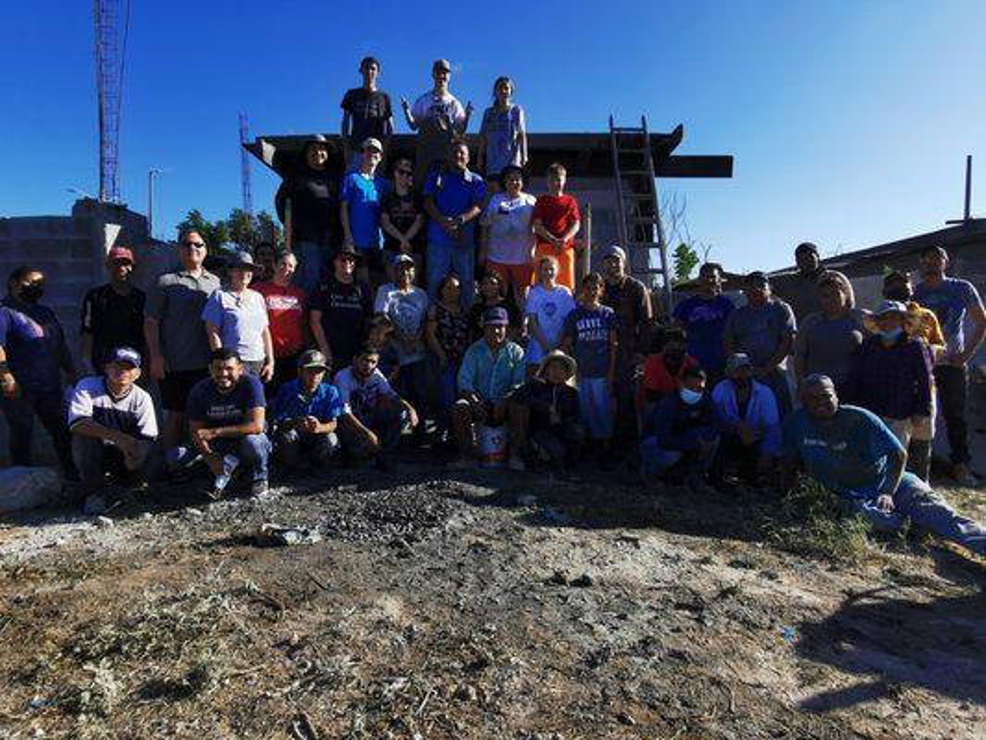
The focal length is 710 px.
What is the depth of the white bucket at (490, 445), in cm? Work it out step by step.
Opposite edges: (492, 426), (492, 465)
Real span ≈ 34.7 cm
Apparent span = 465 − 426 = 39 px
Distance = focal length × real span ÷ apparent span = 710 × 34.7 ÷ 39 = 631.7 cm
